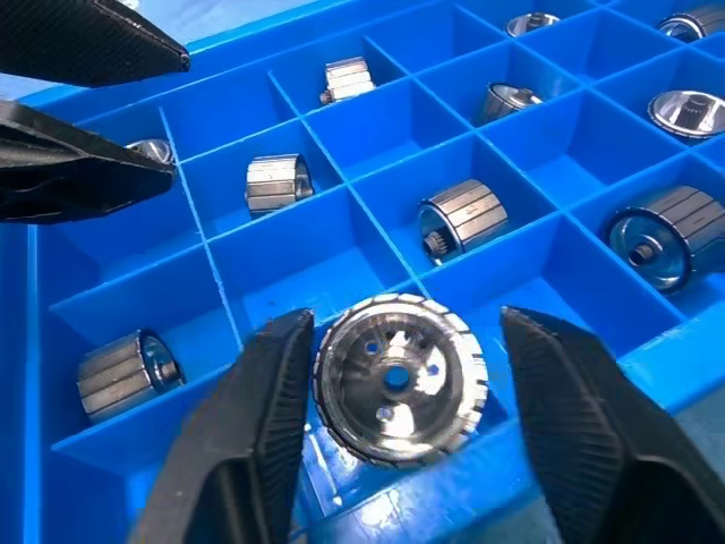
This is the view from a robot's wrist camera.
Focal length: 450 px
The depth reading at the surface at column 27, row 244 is 6in.
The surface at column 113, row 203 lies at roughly 5in from the camera.
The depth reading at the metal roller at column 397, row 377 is 4in.
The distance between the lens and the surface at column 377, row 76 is 9in.
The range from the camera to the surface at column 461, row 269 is 6in.
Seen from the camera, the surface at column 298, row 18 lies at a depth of 8in.
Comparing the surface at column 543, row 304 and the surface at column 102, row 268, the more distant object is the surface at column 102, row 268.
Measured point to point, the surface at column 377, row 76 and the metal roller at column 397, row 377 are 7in apart.
